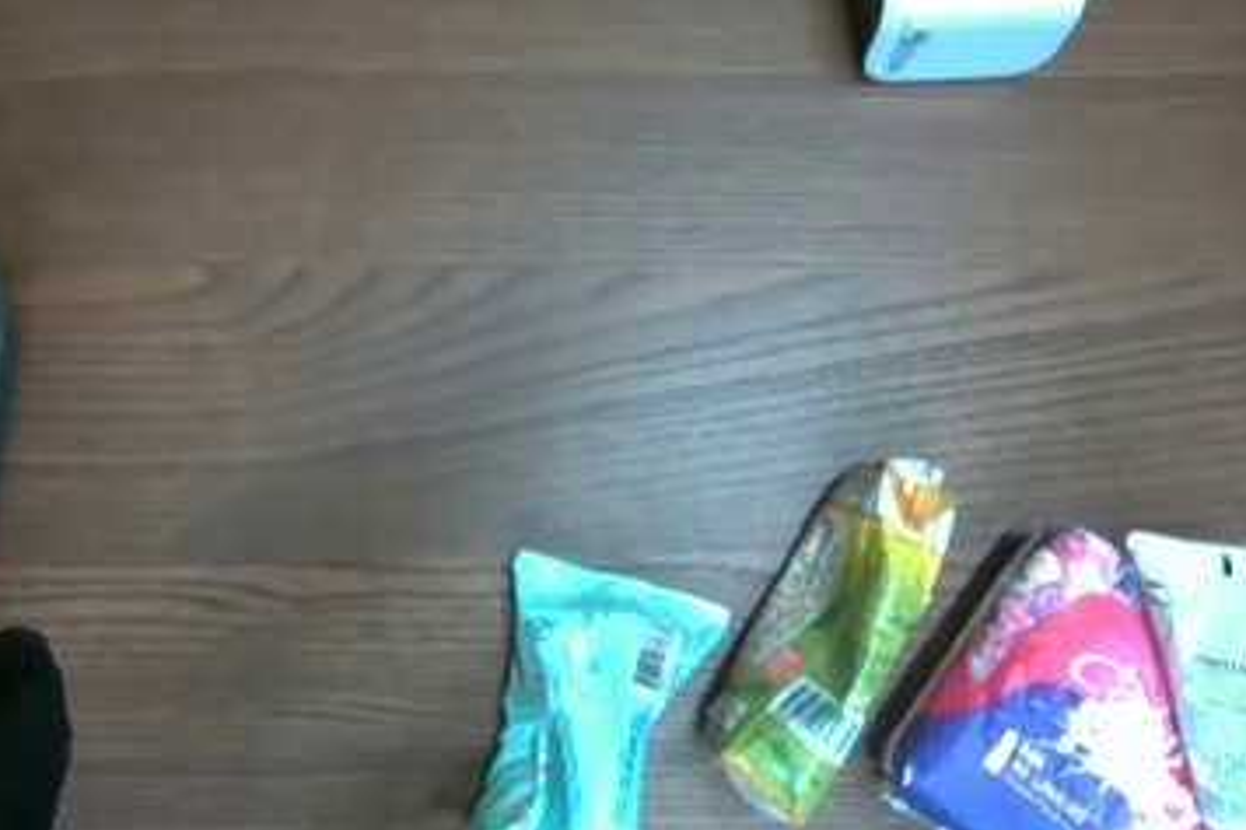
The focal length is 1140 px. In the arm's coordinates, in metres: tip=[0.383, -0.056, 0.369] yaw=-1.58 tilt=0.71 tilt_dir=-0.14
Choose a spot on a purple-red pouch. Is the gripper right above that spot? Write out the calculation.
Purple-red pouch: pixel (1037, 779)
Going straight down, the gripper lands at: (534, 603)
Gap right in the picture ≈ 0.180 m
Gap up in the picture ≈ -0.058 m
Picture right, in the arm's axes = (cos(yaw), sin(yaw)) = (cos(-1.58), sin(-1.58)) = (-0.009, -1.000)
Picture up, in the arm's axes = (-sin(yaw), cos(yaw)) = (1.000, -0.009)
Move = gap right × picture right + gap up × picture up = 0.180 × (-0.009, -1.000) + (-0.058) × (1.000, -0.009) = (-0.060, -0.179) m
Goal = tip + move = (0.383, -0.056) + (-0.060, -0.179) = (0.323, -0.235) m
Length of the move = √((-0.060)² + (-0.179)²) = 0.189 m
Lined up (within 0.02 m)? 0.189 ≥ 0.02, so no
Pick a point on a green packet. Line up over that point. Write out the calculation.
Green packet: pixel (831, 688)
Going straight down, the gripper lands at: (534, 603)
Gap right in the picture ≈ 0.106 m
Gap up in the picture ≈ -0.028 m
Picture right, in the arm's axes = (cos(yaw), sin(yaw)) = (cos(-1.58), sin(-1.58)) = (-0.009, -1.000)
Picture up, in the arm's axes = (-sin(yaw), cos(yaw)) = (1.000, -0.009)
Move = gap right × picture right + gap up × picture up = 0.106 × (-0.009, -1.000) + (-0.028) × (1.000, -0.009) = (-0.029, -0.106) m
Goal = tip + move = (0.383, -0.056) + (-0.029, -0.106) = (0.354, -0.162) m
Length of the move = √((-0.029)² + (-0.106)²) = 0.110 m
Lined up already (within 0.02 m)? 0.110 ≥ 0.02, so no
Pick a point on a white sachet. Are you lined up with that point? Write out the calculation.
White sachet: pixel (1226, 709)
Going straight down, the gripper lands at: (534, 603)
Gap right in the picture ≈ 0.272 m
Gap up in the picture ≈ -0.037 m
Picture right, in the arm's axes = (cos(yaw), sin(yaw)) = (cos(-1.58), sin(-1.58)) = (-0.009, -1.000)
Picture up, in the arm's axes = (-sin(yaw), cos(yaw)) = (1.000, -0.009)
Move = gap right × picture right + gap up × picture up = 0.272 × (-0.009, -1.000) + (-0.037) × (1.000, -0.009) = (-0.039, -0.272) m
Goal = tip + move = (0.383, -0.056) + (-0.039, -0.272) = (0.344, -0.328) m
Length of the move = √((-0.039)² + (-0.272)²) = 0.275 m
Lined up (within 0.02 m)? 0.275 ≥ 0.02, so no
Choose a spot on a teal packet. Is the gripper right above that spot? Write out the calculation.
Teal packet: pixel (565, 782)
Going straight down, the gripper lands at: (534, 603)
Gap right in the picture ≈ 0.014 m
Gap up in the picture ≈ -0.063 m
Picture right, in the arm's axes = (cos(yaw), sin(yaw)) = (cos(-1.58), sin(-1.58)) = (-0.009, -1.000)
Picture up, in the arm's axes = (-sin(yaw), cos(yaw)) = (1.000, -0.009)
Move = gap right × picture right + gap up × picture up = 0.014 × (-0.009, -1.000) + (-0.063) × (1.000, -0.009) = (-0.063, -0.013) m
Goal = tip + move = (0.383, -0.056) + (-0.063, -0.013) = (0.320, -0.069) m
Length of the move = √((-0.063)² + (-0.013)²) = 0.064 m
Lined up (within 0.02 m)? 0.064 ≥ 0.02, so no
